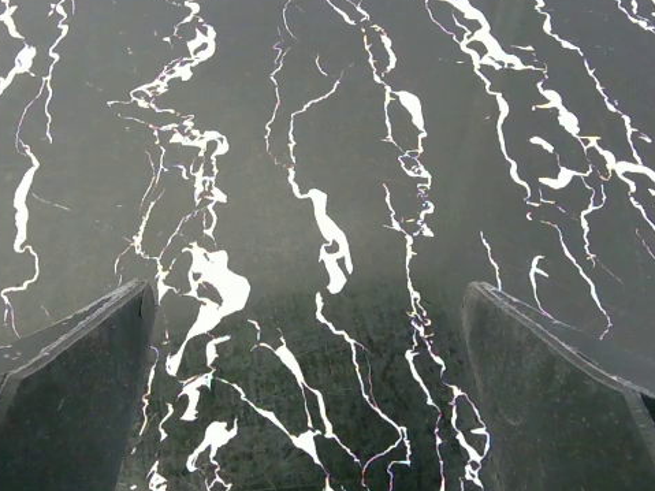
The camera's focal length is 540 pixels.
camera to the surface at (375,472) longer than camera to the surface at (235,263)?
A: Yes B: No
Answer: B: No
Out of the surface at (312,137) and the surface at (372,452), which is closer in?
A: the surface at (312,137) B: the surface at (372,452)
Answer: B: the surface at (372,452)
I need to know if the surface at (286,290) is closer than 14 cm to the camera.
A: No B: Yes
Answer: A: No
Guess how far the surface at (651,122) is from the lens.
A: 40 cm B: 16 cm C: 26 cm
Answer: C: 26 cm
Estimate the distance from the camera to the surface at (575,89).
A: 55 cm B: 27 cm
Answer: B: 27 cm
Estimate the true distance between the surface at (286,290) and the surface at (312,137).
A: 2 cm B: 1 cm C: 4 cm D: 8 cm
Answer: D: 8 cm
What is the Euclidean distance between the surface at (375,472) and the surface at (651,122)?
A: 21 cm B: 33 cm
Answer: A: 21 cm
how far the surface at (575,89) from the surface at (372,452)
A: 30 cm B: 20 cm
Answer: B: 20 cm
